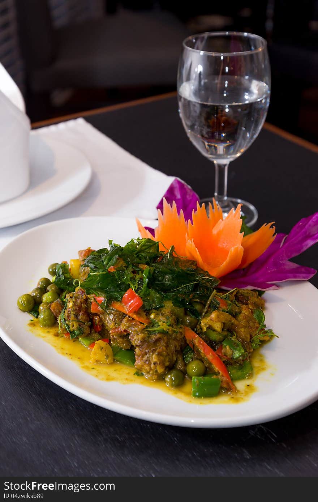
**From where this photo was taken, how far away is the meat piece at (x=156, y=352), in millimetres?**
536 millimetres

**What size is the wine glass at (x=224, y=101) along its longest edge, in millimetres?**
150 millimetres

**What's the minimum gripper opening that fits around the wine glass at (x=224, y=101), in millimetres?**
74 millimetres

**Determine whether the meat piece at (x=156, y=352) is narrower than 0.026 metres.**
no

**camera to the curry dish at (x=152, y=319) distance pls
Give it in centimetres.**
55.5 centimetres

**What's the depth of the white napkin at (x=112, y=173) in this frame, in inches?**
32.3 inches

